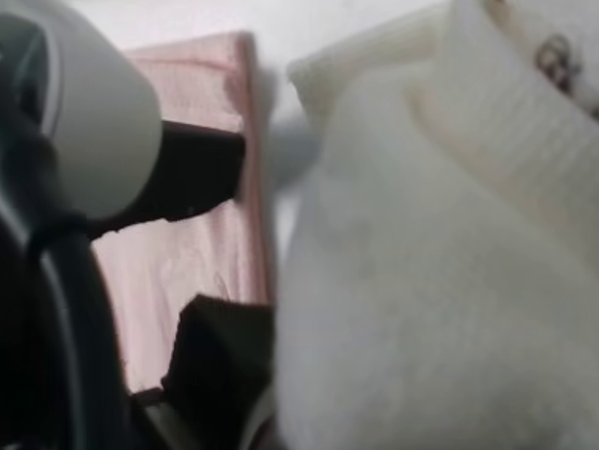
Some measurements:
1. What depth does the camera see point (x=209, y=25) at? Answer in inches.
11.0
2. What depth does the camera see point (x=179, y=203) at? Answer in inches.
10.2
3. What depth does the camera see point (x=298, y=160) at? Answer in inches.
10.2
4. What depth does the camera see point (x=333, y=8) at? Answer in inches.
9.3
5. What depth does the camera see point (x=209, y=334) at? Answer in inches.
6.6
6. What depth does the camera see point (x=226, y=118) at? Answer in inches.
10.9
